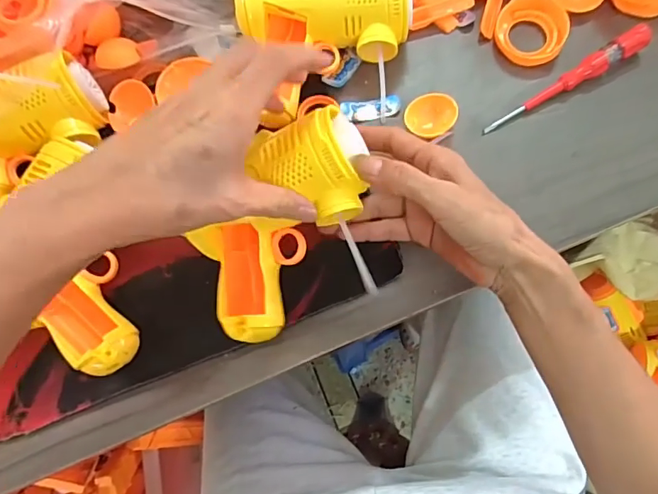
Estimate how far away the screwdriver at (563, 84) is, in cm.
39.0
